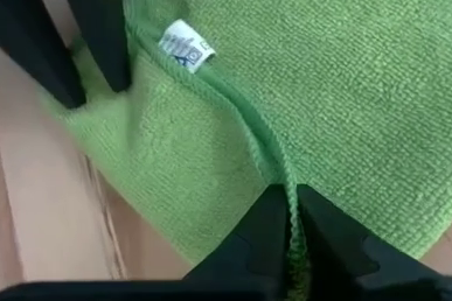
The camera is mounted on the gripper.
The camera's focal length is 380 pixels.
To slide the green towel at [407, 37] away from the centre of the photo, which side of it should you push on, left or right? left
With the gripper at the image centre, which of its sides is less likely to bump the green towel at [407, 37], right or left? left
